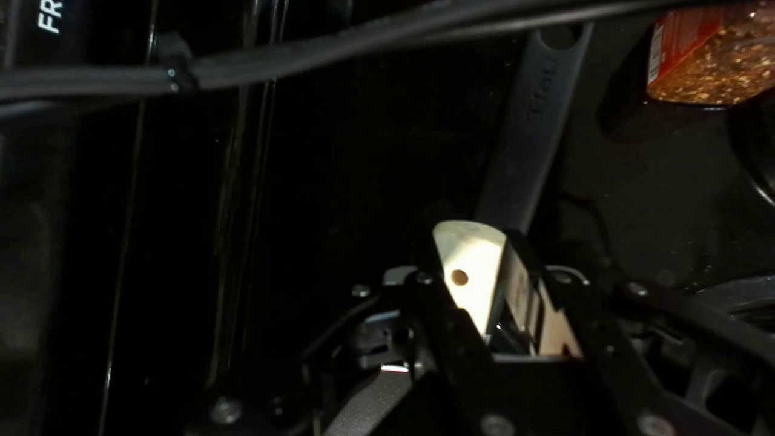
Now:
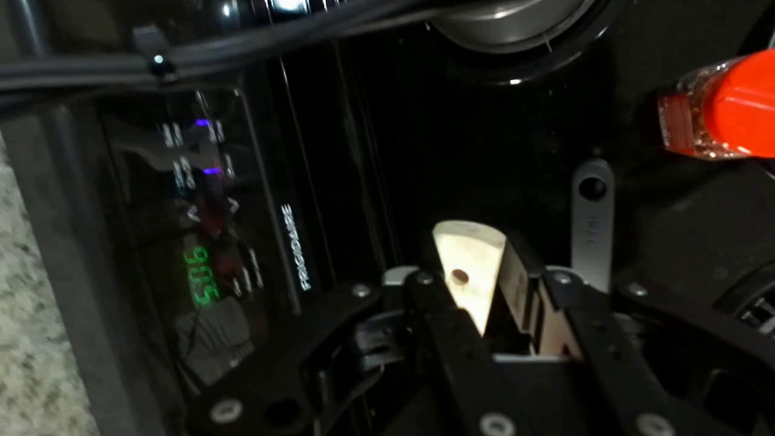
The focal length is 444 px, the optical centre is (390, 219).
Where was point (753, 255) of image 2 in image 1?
[713, 263]
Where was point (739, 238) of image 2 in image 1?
[702, 236]
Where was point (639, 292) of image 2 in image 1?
on the gripper
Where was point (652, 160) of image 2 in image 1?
[624, 108]
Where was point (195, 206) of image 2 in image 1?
out of view
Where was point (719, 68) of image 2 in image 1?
out of view
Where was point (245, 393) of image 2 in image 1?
on the gripper
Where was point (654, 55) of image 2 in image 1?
out of view
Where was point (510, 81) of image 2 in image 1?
out of view
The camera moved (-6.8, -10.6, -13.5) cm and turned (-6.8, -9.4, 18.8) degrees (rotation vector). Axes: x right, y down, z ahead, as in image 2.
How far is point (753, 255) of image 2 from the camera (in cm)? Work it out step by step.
Same point in image 1: (713, 263)
Lens distortion: small
Without the rotation = (713, 263) rotated by (6.8, 9.4, -18.8) degrees = (831, 77)
Parallax in y = 77 − 255 = -178 px
Pixels from centre = 77 − 219 = -142 px
Depth = (focal length × move down − pixels from centre × move ahead) / parallax = (444 × (-10.6) − (-142) × (-13.5)) / (-178) = (-4706.4 − 1917) / (-178) = -6623.4 / (-178) = 37.2 cm
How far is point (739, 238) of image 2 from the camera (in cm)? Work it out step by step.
Same point in image 1: (702, 236)
Lens distortion: small
Without the rotation = (702, 236) rotated by (6.8, 9.4, -18.8) degrees = (809, 51)
Parallax in y = 51 − 238 = -187 px
Pixels from centre = 51 − 219 = -168 px
Depth = (focal length × move down − pixels from centre × move ahead) / parallax = (444 × (-10.6) − (-168) × (-13.5)) / (-187) = (-4706.4 − 2268) / (-187) = -6974.4 / (-187) = 37.3 cm
